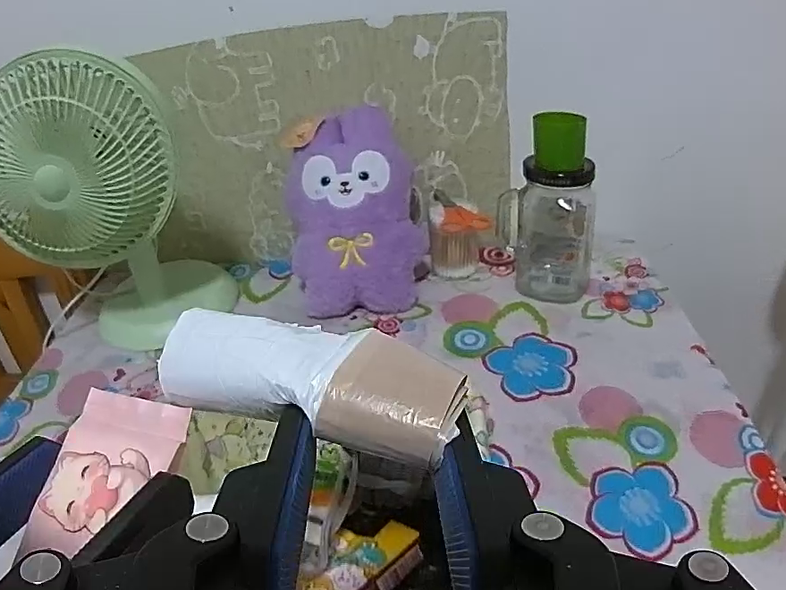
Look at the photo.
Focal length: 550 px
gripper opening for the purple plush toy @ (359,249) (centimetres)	12.0
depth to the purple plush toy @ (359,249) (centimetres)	53.8
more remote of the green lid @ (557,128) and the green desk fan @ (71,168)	green lid
